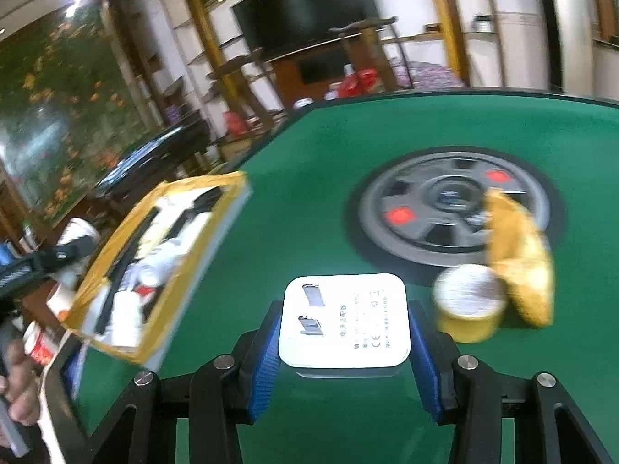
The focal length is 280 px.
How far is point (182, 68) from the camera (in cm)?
223.5
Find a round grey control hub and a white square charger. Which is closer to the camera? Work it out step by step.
Round grey control hub: pixel (414, 212), depth ≈ 25.6 cm
White square charger: pixel (345, 322), depth ≈ 9.9 cm
Comparison: 9.9 < 25.6
Closer: white square charger
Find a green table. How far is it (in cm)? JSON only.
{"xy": [341, 432], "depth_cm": 13.2}
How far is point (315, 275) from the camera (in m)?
0.233
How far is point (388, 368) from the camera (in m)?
0.088
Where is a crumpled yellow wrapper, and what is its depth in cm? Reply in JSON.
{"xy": [524, 267], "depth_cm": 12.8}
